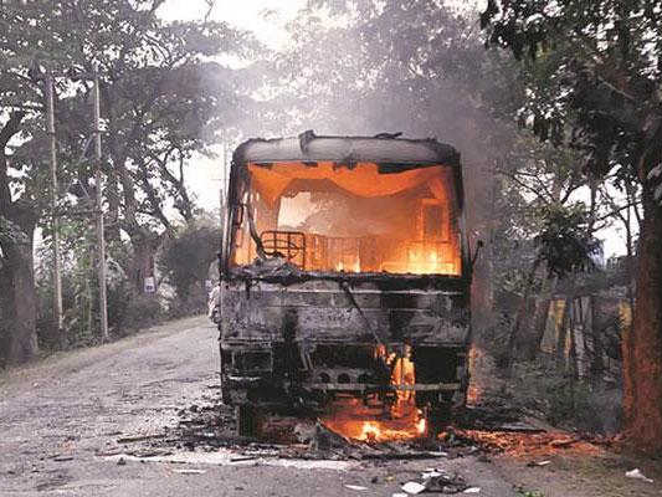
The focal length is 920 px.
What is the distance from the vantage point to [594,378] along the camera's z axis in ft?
45.6

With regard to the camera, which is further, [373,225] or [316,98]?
[316,98]

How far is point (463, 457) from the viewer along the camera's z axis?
7773mm

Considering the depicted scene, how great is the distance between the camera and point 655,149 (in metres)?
7.44

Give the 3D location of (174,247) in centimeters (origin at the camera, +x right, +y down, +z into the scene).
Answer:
(-679, -3, 3970)

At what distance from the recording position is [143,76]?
3076cm

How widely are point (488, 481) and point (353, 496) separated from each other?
3.70ft

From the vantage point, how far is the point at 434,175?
382 inches

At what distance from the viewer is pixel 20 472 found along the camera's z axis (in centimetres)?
710

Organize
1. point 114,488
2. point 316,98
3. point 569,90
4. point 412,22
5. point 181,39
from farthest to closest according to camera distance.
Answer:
point 181,39
point 316,98
point 412,22
point 569,90
point 114,488

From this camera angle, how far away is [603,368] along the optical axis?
13859 millimetres

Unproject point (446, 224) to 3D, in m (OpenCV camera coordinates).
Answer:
(1.19, -0.25, 9.55)

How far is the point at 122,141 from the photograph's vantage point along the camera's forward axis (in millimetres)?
32480

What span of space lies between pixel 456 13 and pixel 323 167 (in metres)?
13.4

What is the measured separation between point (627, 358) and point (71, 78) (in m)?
20.2

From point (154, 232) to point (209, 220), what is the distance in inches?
678

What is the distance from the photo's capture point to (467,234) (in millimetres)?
9202

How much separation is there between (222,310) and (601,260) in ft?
61.9

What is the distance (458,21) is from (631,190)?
36.0 ft

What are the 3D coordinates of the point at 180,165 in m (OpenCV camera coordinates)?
(-5.97, -3.28, 36.35)

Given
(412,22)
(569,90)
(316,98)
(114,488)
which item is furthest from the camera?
(316,98)

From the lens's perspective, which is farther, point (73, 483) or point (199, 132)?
point (199, 132)

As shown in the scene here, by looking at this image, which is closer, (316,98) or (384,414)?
(384,414)
